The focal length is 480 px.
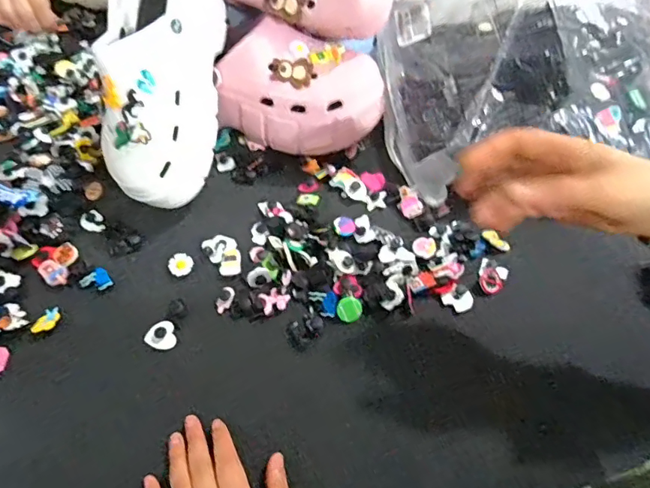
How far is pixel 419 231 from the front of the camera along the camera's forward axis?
0.521 meters

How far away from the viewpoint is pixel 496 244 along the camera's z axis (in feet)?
1.676

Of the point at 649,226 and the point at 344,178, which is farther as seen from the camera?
the point at 344,178

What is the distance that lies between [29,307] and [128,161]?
17.1 cm

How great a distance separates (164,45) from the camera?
45.8 cm

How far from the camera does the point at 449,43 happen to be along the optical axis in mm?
544

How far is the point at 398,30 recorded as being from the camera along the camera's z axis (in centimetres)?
59.1

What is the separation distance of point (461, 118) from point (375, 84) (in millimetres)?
106

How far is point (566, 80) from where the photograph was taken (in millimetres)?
494

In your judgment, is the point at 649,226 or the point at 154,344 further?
the point at 154,344

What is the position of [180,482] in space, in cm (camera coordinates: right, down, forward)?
(-11.1, 18.3, 35.7)

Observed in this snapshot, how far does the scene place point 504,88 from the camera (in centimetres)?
51.2

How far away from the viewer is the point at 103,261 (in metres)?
0.484

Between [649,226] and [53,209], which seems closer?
[649,226]

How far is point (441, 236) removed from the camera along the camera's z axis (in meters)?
0.516

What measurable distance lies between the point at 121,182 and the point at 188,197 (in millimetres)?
68

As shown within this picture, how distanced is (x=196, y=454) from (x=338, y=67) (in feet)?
1.320

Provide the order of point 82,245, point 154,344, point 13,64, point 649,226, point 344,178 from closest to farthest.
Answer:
point 649,226, point 154,344, point 82,245, point 344,178, point 13,64

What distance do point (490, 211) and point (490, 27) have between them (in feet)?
0.966

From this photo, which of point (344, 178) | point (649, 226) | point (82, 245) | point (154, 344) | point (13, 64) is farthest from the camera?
point (13, 64)

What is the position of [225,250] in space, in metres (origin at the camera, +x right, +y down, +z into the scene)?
(-0.104, 0.007, 0.496)

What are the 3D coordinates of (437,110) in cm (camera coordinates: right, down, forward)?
(11.6, -13.7, 51.0)

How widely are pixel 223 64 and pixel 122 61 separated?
11.9 centimetres
